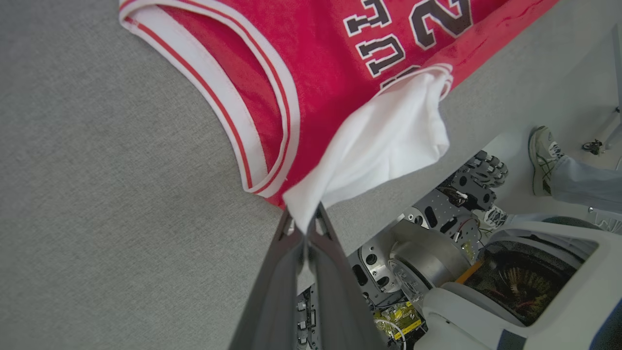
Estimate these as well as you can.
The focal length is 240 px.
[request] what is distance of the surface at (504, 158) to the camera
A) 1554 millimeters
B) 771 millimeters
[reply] B
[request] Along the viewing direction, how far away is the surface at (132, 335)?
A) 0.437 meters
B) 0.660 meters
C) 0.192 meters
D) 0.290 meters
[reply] C
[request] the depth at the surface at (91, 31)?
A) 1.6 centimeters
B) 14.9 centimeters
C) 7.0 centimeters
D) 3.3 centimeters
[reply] B
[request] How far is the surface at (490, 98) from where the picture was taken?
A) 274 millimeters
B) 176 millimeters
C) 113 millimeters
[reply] A
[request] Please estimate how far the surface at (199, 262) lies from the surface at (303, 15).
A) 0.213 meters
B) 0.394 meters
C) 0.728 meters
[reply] A
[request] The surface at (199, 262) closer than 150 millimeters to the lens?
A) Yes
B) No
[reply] B
